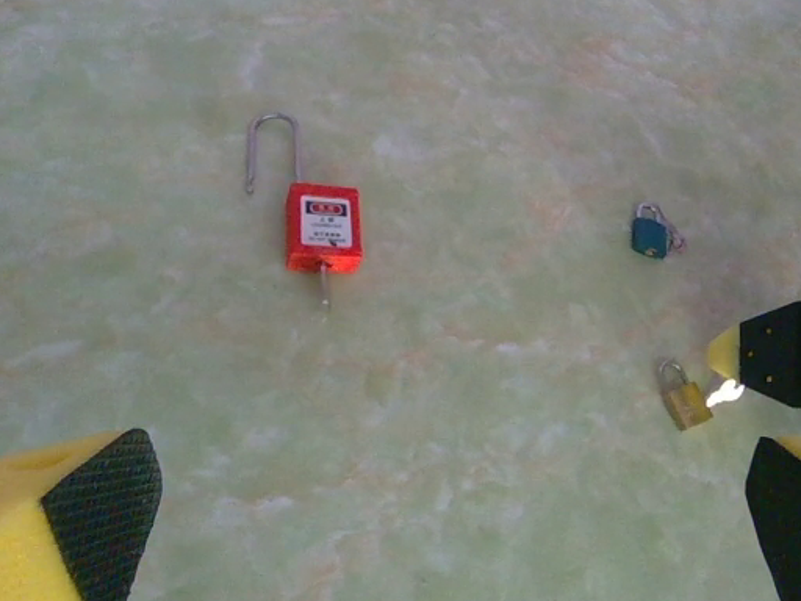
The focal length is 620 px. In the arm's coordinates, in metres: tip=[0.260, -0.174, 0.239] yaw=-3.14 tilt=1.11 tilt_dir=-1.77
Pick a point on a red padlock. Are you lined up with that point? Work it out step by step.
Red padlock: pixel (324, 212)
Going straight down, the gripper lands at: (267, 547)
Error right in the image ≈ 0.000 m
Error up in the image ≈ 0.163 m
Image right, in the arm's axes = (cos(yaw), sin(yaw)) = (cos(-3.14), sin(-3.14)) = (-1.000, -0.002)
Image up, in the arm's axes = (-sin(yaw), cos(yaw)) = (0.002, -1.000)
Move = error right · image right + error up · image up = 0.000 · (-1.000, -0.002) + 0.163 · (0.002, -1.000) = (0.000, -0.163) m
Goal = tip + move = (0.260, -0.174) + (0.000, -0.163) = (0.260, -0.337) m
Length of the move = √(0.000² + (-0.163)²) = 0.163 m
Lined up (within 0.02 m)? 0.163 ≥ 0.02, so no
